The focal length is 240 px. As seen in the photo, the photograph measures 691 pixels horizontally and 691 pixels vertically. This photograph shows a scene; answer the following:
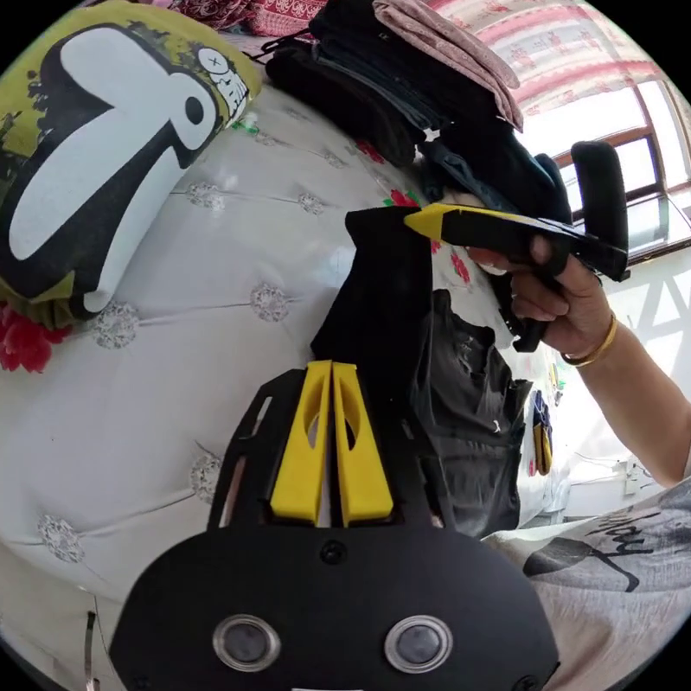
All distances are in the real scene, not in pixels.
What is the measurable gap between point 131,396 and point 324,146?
411mm

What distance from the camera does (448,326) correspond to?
35.3cm

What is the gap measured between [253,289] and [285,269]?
0.128 ft

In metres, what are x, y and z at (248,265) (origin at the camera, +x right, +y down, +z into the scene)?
(-0.079, -0.066, 0.185)

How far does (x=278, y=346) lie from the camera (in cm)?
18.4

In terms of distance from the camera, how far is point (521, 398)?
18.39 inches

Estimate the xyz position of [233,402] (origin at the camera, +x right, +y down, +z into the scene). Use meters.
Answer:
(-0.075, 0.038, 0.150)

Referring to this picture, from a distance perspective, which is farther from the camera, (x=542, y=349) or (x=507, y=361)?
(x=542, y=349)

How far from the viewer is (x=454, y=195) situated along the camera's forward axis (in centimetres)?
46.6

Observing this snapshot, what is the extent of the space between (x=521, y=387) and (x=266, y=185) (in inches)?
24.25

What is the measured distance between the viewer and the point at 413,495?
0.061 meters

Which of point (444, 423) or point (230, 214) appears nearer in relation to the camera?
point (230, 214)

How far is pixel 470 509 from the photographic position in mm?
284

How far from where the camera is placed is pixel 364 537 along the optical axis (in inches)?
1.80

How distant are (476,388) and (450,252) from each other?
0.977ft

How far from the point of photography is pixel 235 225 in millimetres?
185

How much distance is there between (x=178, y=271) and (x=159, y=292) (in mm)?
22

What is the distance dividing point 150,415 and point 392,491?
5.52 inches

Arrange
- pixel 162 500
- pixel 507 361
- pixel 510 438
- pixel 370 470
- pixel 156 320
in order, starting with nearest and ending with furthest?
1. pixel 370 470
2. pixel 162 500
3. pixel 156 320
4. pixel 510 438
5. pixel 507 361

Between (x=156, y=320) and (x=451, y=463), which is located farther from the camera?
(x=451, y=463)

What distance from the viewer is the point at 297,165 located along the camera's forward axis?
10.11 inches

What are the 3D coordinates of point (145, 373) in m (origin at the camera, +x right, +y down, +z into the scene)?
(-0.123, 0.015, 0.118)

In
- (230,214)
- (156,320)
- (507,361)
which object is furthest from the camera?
(507,361)
